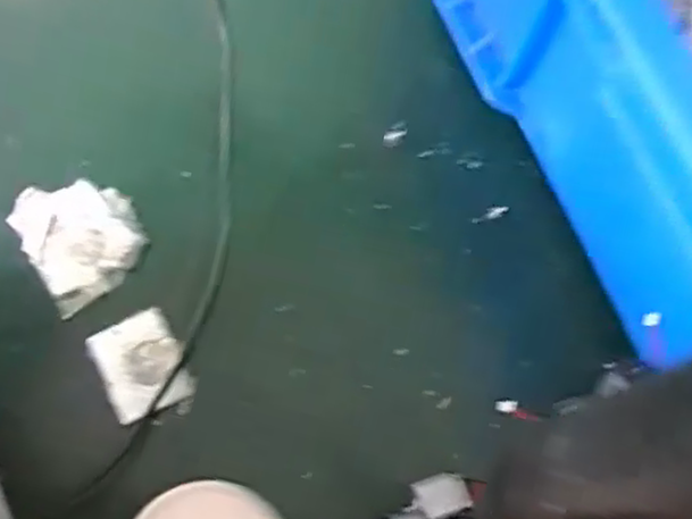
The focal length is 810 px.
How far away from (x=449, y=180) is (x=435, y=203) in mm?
15

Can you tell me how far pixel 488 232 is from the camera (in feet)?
1.331

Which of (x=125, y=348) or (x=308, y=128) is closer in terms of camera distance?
(x=125, y=348)

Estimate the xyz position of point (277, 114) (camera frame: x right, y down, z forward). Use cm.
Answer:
(-3.5, -7.5, 42.1)

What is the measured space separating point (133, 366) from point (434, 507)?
0.151m

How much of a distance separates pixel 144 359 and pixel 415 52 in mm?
214

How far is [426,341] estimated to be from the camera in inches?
15.34

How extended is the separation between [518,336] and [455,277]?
0.041 meters

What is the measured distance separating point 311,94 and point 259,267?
0.098 metres

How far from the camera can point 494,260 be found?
1.316ft

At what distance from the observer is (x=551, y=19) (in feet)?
1.116

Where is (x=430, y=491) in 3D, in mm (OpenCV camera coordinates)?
(37, 102, 354)

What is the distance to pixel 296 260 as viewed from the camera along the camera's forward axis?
40.3cm

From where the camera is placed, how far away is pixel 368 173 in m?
0.417

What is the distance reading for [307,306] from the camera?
397mm

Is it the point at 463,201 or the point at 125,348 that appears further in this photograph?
the point at 463,201

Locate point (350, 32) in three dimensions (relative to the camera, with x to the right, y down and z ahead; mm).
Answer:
(2, -121, 442)

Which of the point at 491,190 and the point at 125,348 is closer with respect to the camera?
the point at 125,348

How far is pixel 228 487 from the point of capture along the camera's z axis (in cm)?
30.0

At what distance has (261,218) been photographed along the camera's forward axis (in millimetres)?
407

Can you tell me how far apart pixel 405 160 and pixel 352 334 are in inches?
3.71
